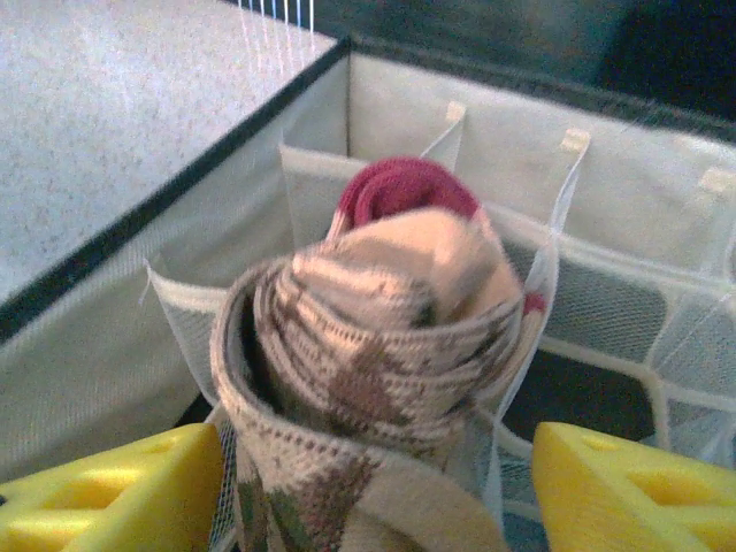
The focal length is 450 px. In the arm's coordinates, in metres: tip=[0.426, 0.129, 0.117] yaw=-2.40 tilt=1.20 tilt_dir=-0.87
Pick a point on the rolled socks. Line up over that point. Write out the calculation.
Rolled socks: pixel (380, 322)
Spot straight below the gripper: (376, 447)
Gap right in the image: about 0.000 m
Gap up in the image: about 0.019 m
Image right, in the arm's axes = (cos(yaw), sin(yaw)) = (cos(-2.40), sin(-2.40)) = (-0.737, -0.675)
Image up, in the arm's axes = (-sin(yaw), cos(yaw)) = (0.675, -0.737)
Move = gap right * image right + gap up * image up = 0.000 * (-0.737, -0.675) + 0.019 * (0.675, -0.737) = (0.013, -0.014) m
Goal = tip + move = (0.426, 0.129) + (0.013, -0.014) = (0.439, 0.115) m
Length of the move = sqrt(0.013^2 + (-0.014)^2) = 0.019 m
Lined up before moving (within 0.02 m)? 0.019 < 0.02, so yes
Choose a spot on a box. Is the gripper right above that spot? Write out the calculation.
Box: pixel (115, 334)
Spot straight below the gripper: (376, 447)
Gap right in the image: about -0.080 m
Gap up in the image: about 0.046 m
Image right, in the arm's axes = (cos(yaw), sin(yaw)) = (cos(-2.40), sin(-2.40)) = (-0.737, -0.675)
Image up, in the arm's axes = (-sin(yaw), cos(yaw)) = (0.675, -0.737)
Move = gap right * image right + gap up * image up = -0.080 * (-0.737, -0.675) + 0.046 * (0.675, -0.737) = (0.090, 0.020) m
Goal = tip + move = (0.426, 0.129) + (0.090, 0.020) = (0.516, 0.149) m
Length of the move = sqrt(0.090^2 + 0.020^2) = 0.092 m
Lined up (within 0.02 m)? 0.092 >= 0.02, so no
